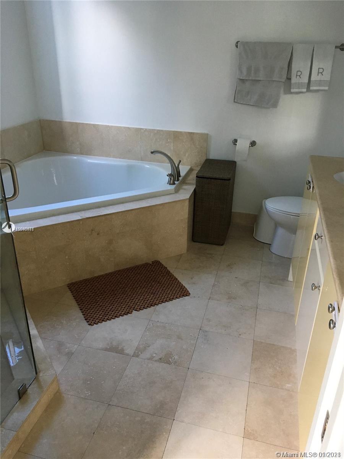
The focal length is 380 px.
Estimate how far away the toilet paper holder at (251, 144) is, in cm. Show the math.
Opposite edges: (231, 142), (256, 144)
Actual size ≈ 20.5 cm
Apparent size = √((256 - 231)² + (144 - 142)²) = 25 px
Distance from the camera = focal length · actual size / apparent size = 380 · 20.5 / 25 = 311.6 cm
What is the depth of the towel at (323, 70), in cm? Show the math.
Opposite edges: (324, 43), (319, 90)
Actual size ≈ 34.8 cm
Apparent size = √((324 - 319)² + (90 - 43)²) = 47 px
Distance from the camera = focal length · actual size / apparent size = 380 · 34.8 / 47 = 281.4 cm
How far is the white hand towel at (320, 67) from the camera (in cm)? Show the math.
Opposite edges: (325, 44), (319, 91)
Actual size ≈ 34.9 cm
Apparent size = √((325 - 319)² + (91 - 44)²) = 47 px
Distance from the camera = focal length · actual size / apparent size = 380 · 34.9 / 47 = 282.2 cm
